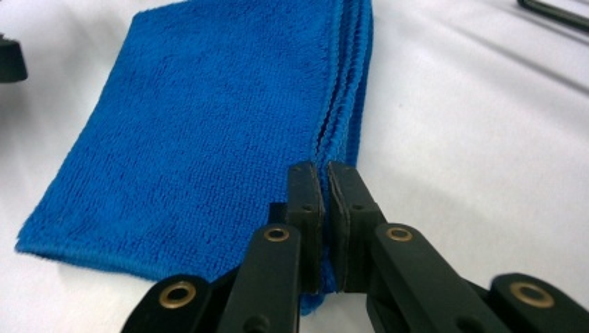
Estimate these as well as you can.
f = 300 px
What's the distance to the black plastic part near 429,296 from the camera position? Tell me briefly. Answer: 2.4in from the camera.
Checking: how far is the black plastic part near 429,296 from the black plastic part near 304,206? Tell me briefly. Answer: About 1.6in, straight-line.
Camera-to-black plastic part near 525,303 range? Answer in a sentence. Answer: That's 2.4in.
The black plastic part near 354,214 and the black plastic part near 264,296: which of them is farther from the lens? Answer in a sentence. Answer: The black plastic part near 354,214 is further.
